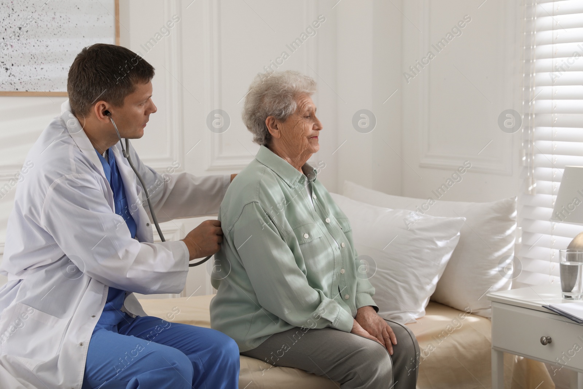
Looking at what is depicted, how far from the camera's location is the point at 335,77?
2975mm

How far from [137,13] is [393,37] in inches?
50.9

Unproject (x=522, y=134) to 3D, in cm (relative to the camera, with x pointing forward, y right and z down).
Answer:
(217, 97, -25)

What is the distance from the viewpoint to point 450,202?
7.22 feet

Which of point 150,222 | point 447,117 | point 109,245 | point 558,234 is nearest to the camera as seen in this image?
point 109,245

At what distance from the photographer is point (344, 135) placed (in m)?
2.96

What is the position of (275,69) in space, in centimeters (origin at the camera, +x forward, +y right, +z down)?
(279, -9, -67)

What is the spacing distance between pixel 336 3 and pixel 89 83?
186 centimetres

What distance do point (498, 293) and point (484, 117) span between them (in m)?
0.87

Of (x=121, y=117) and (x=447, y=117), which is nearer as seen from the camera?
(x=121, y=117)

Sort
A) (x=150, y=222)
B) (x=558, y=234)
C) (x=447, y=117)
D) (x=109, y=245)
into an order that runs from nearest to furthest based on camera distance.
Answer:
1. (x=109, y=245)
2. (x=150, y=222)
3. (x=558, y=234)
4. (x=447, y=117)

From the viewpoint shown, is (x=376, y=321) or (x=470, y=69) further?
(x=470, y=69)

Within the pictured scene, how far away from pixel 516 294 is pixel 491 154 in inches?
28.9

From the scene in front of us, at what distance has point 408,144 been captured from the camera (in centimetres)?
277

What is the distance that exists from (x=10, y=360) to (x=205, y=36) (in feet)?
5.89

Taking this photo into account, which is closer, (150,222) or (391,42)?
(150,222)

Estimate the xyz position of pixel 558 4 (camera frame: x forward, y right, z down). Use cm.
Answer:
(203, 105, -74)

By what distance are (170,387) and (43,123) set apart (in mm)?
1492

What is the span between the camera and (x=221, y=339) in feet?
4.90

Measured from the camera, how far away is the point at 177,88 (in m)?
2.54

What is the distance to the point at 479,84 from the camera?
2330 millimetres

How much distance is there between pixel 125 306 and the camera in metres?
1.57

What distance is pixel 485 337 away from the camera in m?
1.91
